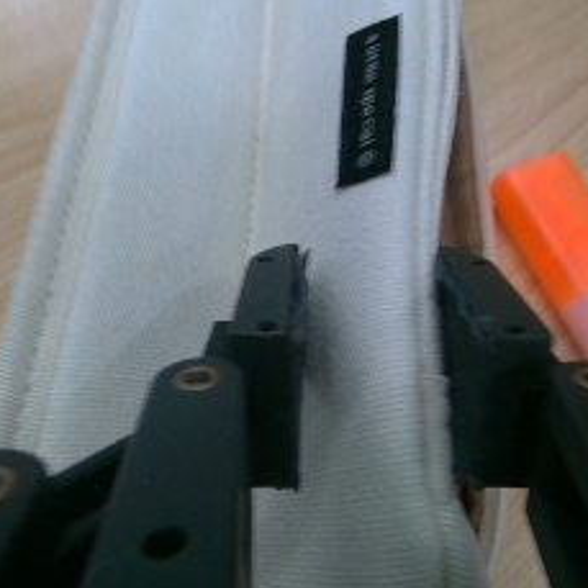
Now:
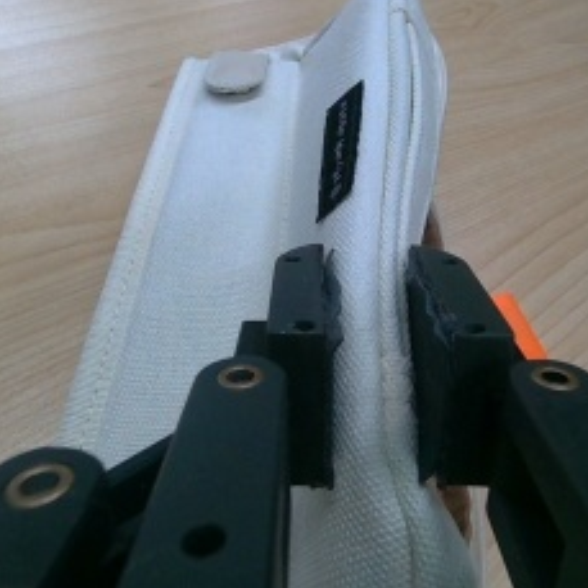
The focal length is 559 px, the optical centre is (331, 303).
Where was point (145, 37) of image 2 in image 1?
out of view
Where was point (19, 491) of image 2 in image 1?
on the gripper
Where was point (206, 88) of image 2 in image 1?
out of view
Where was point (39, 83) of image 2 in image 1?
out of view
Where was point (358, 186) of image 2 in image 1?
moved
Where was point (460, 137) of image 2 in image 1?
out of view
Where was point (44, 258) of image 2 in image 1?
out of view
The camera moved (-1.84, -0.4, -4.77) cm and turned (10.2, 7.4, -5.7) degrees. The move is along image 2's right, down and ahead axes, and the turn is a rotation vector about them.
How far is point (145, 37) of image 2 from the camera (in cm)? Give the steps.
Same point in image 1: out of view, so can't triangulate
Depth by eye ≈ 27.5 cm
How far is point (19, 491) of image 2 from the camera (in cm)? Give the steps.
Same point in image 1: it moves with the camera, so can't triangulate
Depth by eye ≈ 5.8 cm
